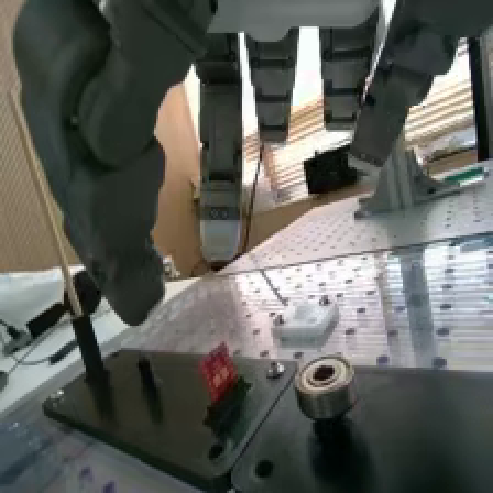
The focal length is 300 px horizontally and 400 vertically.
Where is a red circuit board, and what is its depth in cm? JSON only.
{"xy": [218, 373], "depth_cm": 15.2}
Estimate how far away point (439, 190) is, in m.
0.43
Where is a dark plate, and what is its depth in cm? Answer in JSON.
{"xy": [130, 432], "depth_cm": 15.9}
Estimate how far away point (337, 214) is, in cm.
57.8
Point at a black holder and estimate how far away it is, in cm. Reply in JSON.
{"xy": [227, 408], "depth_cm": 14.7}
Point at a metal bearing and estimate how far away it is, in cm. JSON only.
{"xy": [324, 386], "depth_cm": 11.2}
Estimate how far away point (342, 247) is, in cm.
36.6
